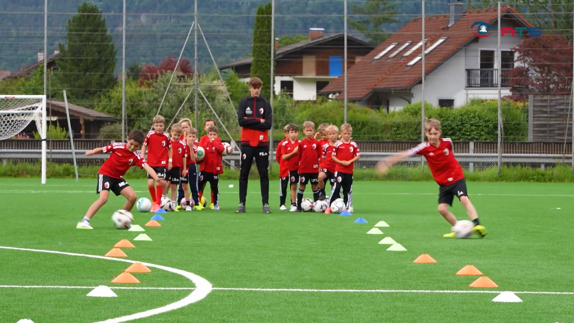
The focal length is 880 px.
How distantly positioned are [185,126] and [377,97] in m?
18.8

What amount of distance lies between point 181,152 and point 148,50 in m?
17.6

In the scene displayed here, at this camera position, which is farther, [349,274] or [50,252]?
[50,252]

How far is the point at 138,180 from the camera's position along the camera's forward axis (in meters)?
26.1

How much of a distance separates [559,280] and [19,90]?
27327 millimetres

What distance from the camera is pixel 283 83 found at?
2051 inches

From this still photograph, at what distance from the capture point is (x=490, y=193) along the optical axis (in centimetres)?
2138

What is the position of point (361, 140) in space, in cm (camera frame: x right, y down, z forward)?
(245, -68, 2912)

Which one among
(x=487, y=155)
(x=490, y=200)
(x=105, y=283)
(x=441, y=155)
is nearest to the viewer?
(x=105, y=283)

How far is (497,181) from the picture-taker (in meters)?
27.5

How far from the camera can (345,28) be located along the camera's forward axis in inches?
1164

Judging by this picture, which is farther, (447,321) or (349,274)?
(349,274)

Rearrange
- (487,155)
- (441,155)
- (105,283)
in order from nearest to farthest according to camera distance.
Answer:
(105,283) → (441,155) → (487,155)

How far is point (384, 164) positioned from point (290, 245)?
61.8 inches

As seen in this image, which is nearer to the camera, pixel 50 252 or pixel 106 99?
pixel 50 252

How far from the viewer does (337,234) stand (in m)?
10.9

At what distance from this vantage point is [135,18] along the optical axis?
1189 inches

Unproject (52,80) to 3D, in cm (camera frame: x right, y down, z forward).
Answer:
(-758, -263, 2858)

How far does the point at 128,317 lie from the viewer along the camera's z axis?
17.6ft

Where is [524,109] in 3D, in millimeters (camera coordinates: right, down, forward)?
(7880, -1709, 29312)

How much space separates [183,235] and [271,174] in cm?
1680

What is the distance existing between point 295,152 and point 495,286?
897 centimetres

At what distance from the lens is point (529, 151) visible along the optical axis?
93.7 ft
